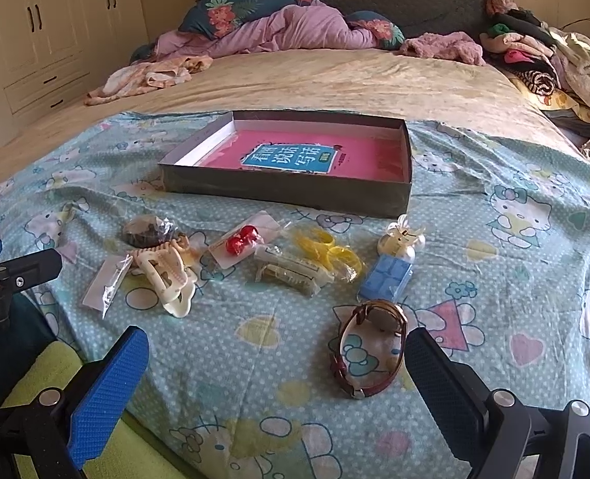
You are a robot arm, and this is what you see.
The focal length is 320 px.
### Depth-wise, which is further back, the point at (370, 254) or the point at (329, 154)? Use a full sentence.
Of the point at (370, 254) and the point at (329, 154), the camera is farther from the point at (329, 154).

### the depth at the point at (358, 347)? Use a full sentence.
From the viewpoint of this photo, the point at (358, 347) is 8.9 inches away.

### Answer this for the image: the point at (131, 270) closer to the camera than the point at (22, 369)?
Nope.

